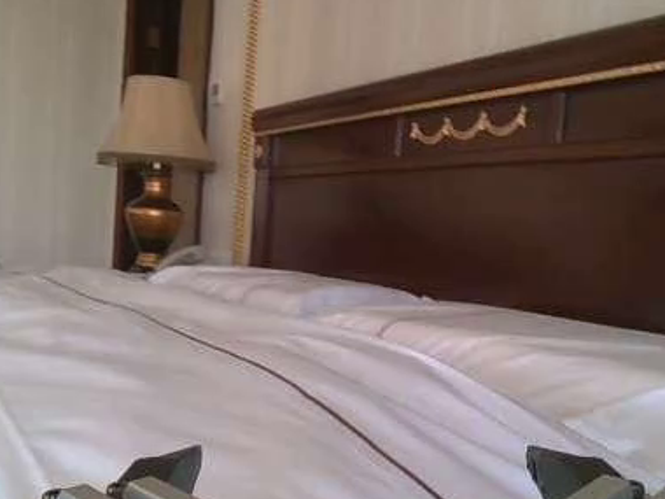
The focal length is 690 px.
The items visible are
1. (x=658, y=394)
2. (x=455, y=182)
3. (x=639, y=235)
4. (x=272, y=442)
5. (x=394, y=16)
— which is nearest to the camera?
(x=272, y=442)

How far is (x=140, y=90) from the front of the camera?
254.9 cm

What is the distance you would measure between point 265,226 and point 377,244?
57.5 cm

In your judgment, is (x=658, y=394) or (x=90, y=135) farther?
(x=90, y=135)

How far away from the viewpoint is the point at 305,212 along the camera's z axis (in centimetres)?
209.2

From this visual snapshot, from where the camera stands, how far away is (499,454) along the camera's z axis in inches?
17.40

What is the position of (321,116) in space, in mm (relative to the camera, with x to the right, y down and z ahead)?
(-33, -376, 1996)

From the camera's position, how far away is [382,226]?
5.822 ft

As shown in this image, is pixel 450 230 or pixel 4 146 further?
pixel 4 146

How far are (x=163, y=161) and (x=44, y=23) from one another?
1.549 meters

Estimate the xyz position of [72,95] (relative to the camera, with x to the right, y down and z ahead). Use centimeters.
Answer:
(-136.8, -80.5, 366.8)

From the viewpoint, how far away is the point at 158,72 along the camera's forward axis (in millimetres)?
3741

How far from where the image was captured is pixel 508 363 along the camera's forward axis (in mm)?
838

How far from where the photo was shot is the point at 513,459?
1.432 feet

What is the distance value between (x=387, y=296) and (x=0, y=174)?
2.698 meters

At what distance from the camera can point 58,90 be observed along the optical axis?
11.919ft

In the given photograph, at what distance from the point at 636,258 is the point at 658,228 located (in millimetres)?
64

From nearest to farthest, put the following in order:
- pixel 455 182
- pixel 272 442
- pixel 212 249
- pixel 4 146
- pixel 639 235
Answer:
pixel 272 442 < pixel 639 235 < pixel 455 182 < pixel 212 249 < pixel 4 146

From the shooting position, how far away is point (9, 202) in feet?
11.545

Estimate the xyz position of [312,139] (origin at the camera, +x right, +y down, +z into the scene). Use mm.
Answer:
(-60, -322, 2060)

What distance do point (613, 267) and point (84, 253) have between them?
10.263ft

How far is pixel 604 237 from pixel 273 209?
4.011 feet

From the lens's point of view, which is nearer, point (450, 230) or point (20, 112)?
point (450, 230)
